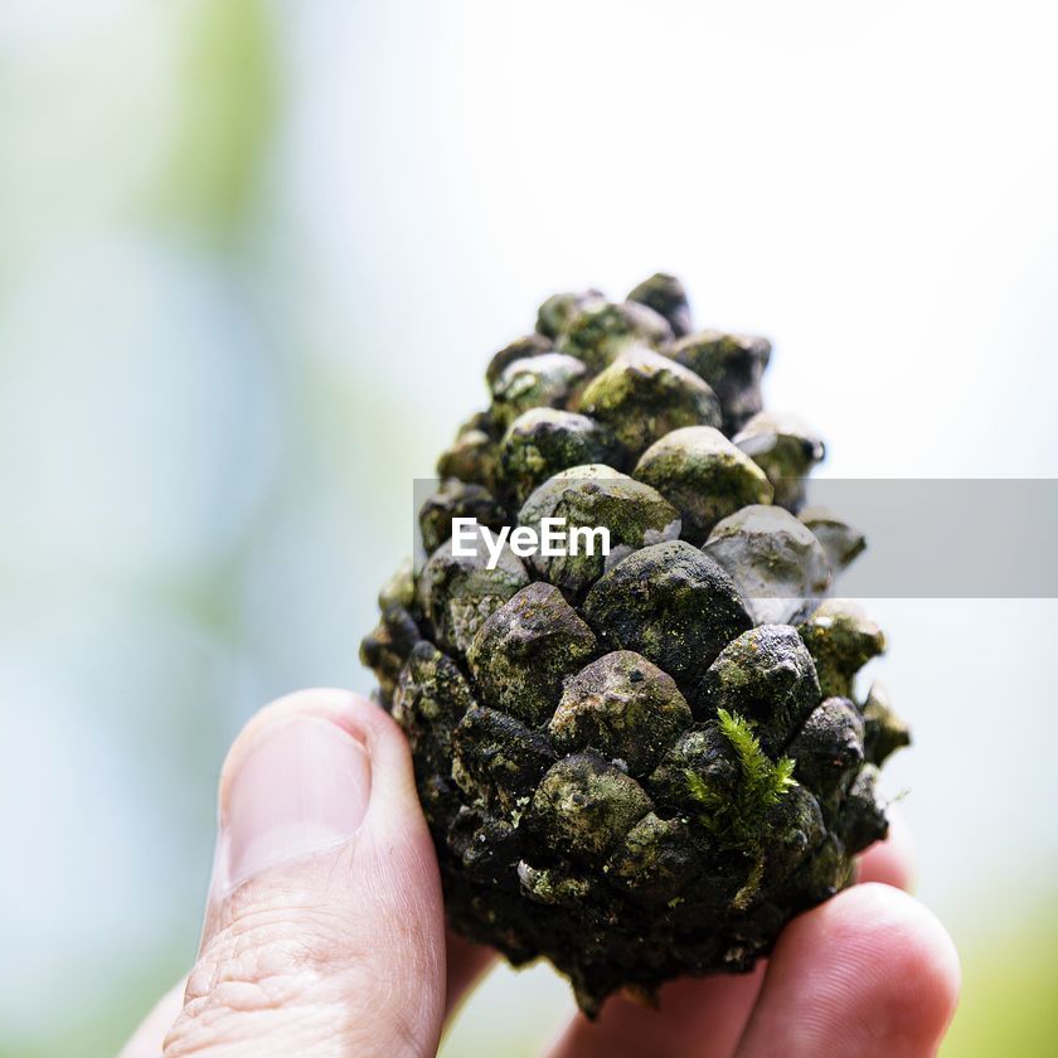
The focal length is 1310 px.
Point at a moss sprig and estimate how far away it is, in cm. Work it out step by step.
Pixel: (745, 794)
Edges: (733, 847), (748, 723)
Size in the image = √((748 - 733)² + (847 - 723)²) = 125 px
Actual size ≈ 1.2 cm
Distance = focal length · actual size / size in the image = 1310 · 1.2 / 125 = 12.6 cm
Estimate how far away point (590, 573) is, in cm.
13.3
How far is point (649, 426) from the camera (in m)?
0.142
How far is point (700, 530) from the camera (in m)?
0.137
